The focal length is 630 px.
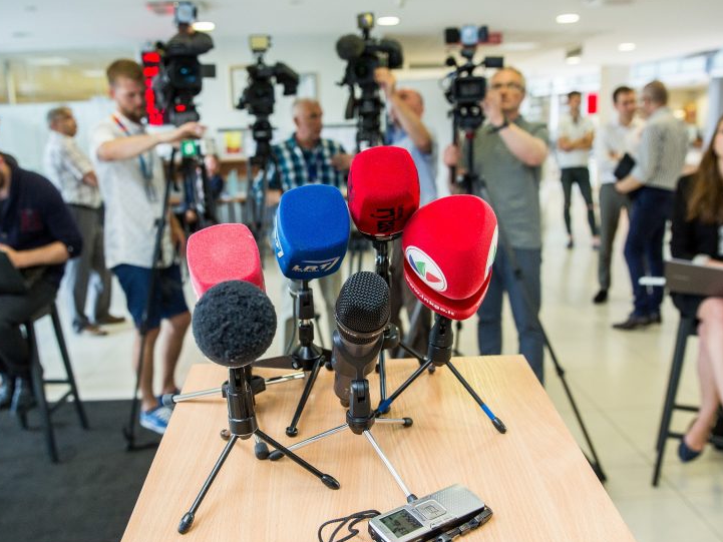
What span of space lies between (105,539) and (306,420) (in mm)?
1233

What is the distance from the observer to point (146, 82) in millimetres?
2519

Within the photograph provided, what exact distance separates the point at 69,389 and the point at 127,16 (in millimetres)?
4651

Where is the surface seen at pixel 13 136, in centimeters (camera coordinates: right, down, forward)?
(-434, -168, 784)

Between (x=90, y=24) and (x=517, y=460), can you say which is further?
(x=90, y=24)

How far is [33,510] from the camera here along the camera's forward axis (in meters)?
2.16

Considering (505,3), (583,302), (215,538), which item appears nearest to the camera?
(215,538)

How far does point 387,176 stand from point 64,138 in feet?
11.5

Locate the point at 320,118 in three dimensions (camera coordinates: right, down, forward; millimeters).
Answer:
(-197, -732, 3018)

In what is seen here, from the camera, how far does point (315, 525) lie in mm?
914

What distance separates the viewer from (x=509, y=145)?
230cm

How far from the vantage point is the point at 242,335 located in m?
0.84

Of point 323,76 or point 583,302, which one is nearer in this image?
point 583,302

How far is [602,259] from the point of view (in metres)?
4.51

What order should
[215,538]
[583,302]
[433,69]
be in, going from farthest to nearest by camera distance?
1. [433,69]
2. [583,302]
3. [215,538]

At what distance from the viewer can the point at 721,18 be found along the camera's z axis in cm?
739

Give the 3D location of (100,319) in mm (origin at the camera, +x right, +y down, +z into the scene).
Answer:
(-1834, 339, 4404)

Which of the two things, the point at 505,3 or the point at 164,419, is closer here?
the point at 164,419

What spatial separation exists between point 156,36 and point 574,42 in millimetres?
5800

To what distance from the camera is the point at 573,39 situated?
8.88 meters

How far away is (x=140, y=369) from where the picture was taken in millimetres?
2488

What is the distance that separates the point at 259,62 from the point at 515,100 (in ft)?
3.38

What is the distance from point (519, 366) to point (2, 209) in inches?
84.9
